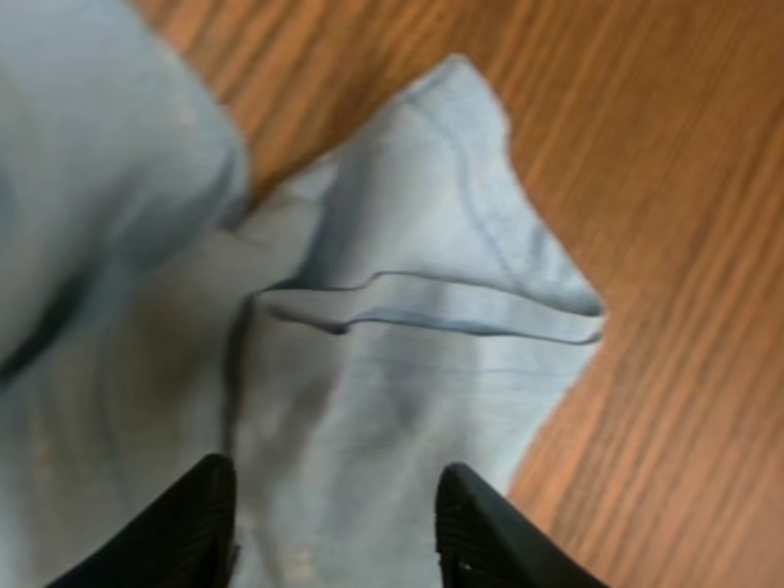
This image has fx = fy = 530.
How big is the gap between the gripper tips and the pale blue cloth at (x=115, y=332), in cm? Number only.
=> 5.8
